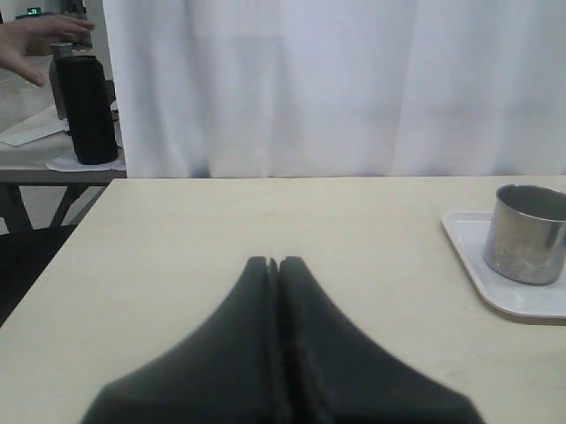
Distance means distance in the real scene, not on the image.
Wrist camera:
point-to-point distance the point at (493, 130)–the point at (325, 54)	28.6 cm
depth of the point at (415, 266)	48.4 cm
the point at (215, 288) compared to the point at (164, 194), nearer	The point at (215, 288)
